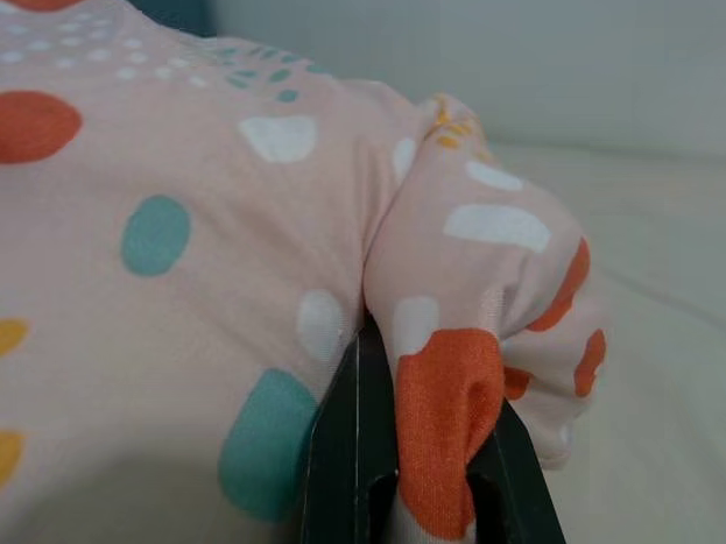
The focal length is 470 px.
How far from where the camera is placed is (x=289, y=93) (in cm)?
12.6

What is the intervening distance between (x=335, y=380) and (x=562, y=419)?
0.073 metres

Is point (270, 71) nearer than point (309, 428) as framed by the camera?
No

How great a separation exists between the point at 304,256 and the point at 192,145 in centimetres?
3.3

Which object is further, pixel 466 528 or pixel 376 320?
pixel 376 320

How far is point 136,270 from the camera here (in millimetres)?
80

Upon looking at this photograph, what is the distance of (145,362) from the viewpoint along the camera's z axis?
75 mm

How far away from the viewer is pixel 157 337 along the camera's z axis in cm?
7.7

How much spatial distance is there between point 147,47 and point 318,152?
0.201ft

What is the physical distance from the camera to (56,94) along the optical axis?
0.313ft

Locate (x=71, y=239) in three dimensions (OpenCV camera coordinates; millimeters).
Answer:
(-50, -6, 80)

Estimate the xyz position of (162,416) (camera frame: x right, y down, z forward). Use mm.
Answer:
(-31, 22, 73)

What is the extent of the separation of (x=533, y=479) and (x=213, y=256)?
0.208 feet

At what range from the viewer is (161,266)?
8.2 centimetres

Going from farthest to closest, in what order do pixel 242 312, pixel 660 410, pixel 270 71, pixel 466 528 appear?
pixel 660 410 > pixel 270 71 > pixel 242 312 > pixel 466 528

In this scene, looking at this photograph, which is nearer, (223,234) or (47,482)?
(47,482)

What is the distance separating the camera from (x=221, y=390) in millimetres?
76

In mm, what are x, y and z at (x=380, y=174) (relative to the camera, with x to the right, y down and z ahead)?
(4, -23, 111)

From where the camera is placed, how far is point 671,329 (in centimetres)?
51.6

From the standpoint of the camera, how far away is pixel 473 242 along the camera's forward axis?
9.3 centimetres

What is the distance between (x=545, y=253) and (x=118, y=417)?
83 millimetres

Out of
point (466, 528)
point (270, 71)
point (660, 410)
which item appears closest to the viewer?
point (466, 528)
